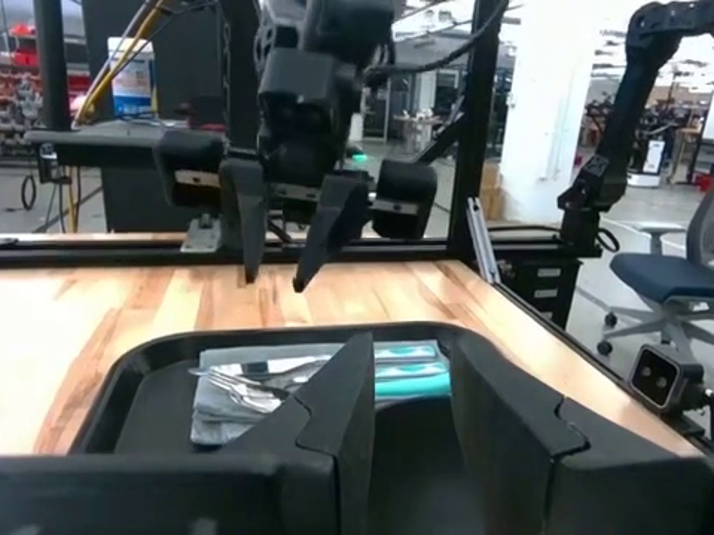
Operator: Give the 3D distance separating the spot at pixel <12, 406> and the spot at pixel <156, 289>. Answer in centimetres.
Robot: About 24.8 cm.
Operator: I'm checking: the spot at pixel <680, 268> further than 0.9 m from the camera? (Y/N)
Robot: Y.
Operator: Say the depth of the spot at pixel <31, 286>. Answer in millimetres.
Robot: I'd say 610 mm.
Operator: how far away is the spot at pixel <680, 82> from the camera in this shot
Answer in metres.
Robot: About 4.566 m.
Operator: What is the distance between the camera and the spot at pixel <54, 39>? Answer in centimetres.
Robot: Maybe 94.3 cm.
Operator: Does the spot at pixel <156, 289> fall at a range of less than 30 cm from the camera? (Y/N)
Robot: N.
